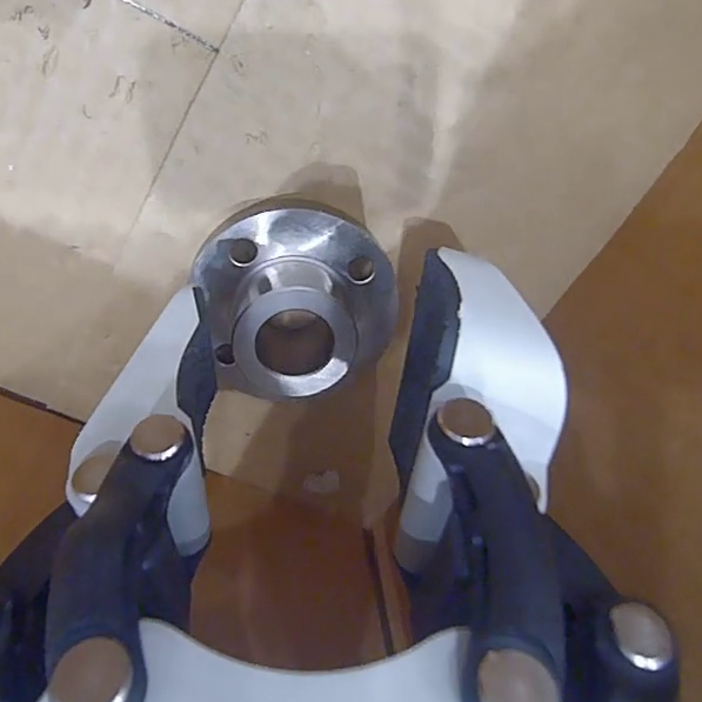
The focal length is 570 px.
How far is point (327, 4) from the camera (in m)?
0.122
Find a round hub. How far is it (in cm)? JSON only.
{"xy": [299, 289], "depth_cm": 13.7}
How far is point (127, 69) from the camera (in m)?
0.125
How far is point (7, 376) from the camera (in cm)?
15.5
